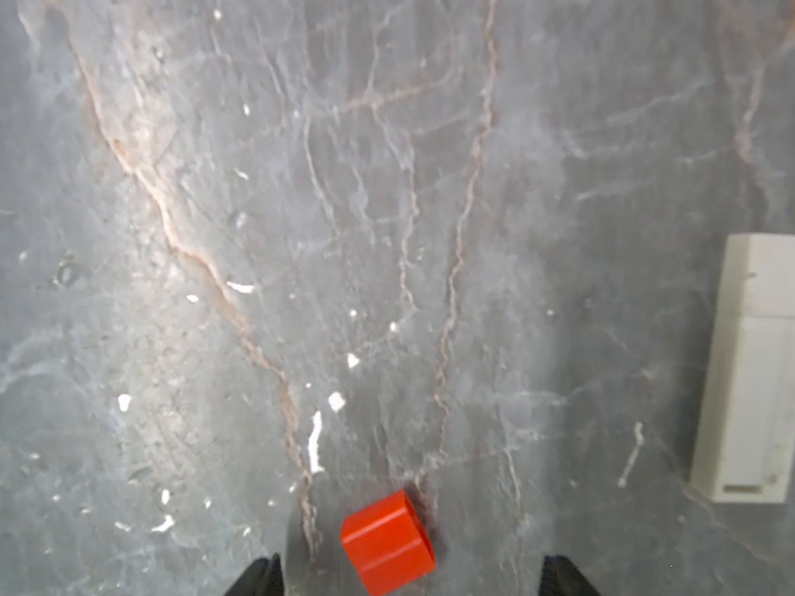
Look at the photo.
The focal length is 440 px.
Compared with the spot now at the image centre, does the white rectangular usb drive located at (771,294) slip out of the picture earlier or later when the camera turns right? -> later
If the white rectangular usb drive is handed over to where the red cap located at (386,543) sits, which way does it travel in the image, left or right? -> left
